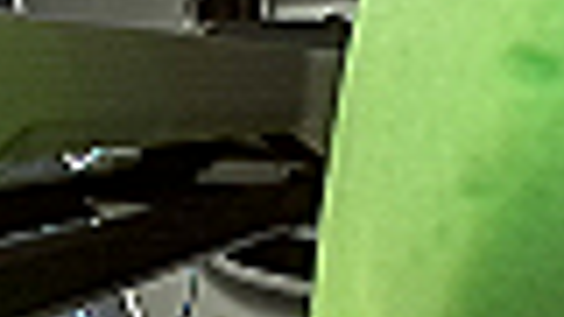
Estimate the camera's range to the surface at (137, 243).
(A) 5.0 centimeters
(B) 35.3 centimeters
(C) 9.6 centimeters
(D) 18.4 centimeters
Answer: D
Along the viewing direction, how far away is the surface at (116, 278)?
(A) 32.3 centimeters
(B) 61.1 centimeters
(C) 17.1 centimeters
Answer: C
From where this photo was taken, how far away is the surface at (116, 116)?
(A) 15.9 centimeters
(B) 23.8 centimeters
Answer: A
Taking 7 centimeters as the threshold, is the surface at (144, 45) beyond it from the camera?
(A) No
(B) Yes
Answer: B
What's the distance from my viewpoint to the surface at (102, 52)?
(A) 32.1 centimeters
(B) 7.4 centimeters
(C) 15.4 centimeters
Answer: C
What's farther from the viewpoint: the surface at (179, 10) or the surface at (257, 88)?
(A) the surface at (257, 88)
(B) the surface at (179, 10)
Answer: B
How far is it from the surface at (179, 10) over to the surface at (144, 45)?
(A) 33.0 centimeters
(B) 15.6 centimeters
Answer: A
